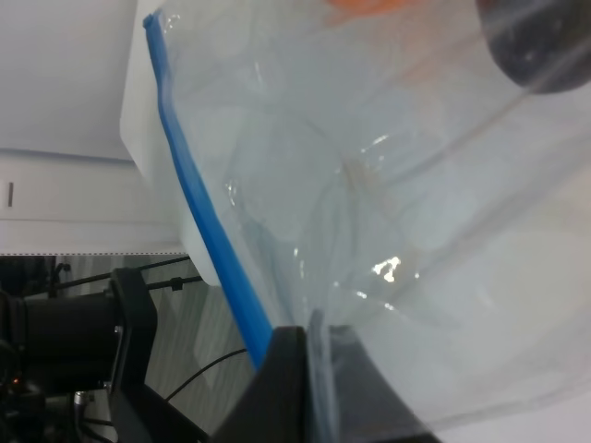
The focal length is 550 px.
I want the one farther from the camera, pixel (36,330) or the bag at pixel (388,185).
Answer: I think pixel (36,330).
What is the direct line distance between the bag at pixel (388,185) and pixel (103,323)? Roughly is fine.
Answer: Estimated: 37 centimetres.
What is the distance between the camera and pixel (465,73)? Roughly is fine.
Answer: Maybe 32 centimetres.
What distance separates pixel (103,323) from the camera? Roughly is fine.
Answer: I'd say 57 centimetres.
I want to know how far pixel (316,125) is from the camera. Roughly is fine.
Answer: I'd estimate 40 centimetres.
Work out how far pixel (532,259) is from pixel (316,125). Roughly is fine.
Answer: About 18 centimetres, straight-line.
